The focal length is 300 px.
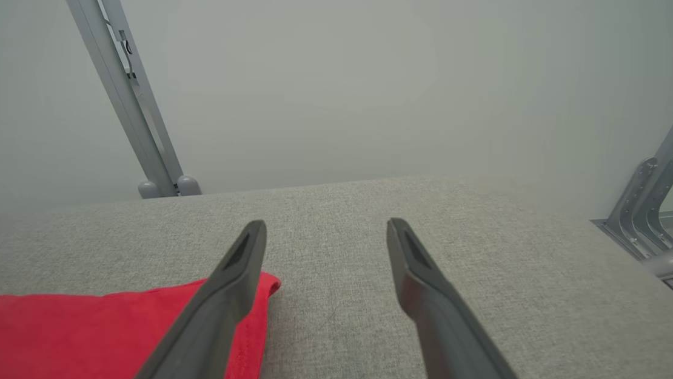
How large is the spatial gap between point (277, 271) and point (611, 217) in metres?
0.83

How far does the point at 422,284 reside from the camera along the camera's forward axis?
7.5 cm

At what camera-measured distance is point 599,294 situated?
19.7 cm

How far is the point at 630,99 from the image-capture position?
0.55 meters

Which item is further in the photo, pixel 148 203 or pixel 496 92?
pixel 496 92

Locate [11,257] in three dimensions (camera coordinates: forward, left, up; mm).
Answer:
(226, 274, -57)

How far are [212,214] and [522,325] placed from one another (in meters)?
0.26

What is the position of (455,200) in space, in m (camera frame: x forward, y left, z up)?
(0.292, -0.113, -0.011)

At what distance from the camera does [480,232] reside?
249mm

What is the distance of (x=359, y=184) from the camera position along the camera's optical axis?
327mm

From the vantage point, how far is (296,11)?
1.499ft

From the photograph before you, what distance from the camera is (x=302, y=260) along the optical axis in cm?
21.9

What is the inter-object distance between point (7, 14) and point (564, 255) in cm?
76.6

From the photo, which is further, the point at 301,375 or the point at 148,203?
the point at 148,203

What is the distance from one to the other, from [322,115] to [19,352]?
1.583 feet

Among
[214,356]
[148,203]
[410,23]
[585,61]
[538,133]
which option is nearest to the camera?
[214,356]

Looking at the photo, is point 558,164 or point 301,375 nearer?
point 301,375

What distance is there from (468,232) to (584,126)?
0.51 metres

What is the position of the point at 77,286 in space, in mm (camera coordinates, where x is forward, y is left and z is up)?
(195, 183, -69)

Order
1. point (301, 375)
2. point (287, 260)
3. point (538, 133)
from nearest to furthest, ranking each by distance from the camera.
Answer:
point (301, 375), point (287, 260), point (538, 133)

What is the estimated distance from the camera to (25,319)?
16.0cm

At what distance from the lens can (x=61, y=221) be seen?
277 mm

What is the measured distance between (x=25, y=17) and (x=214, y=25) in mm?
288
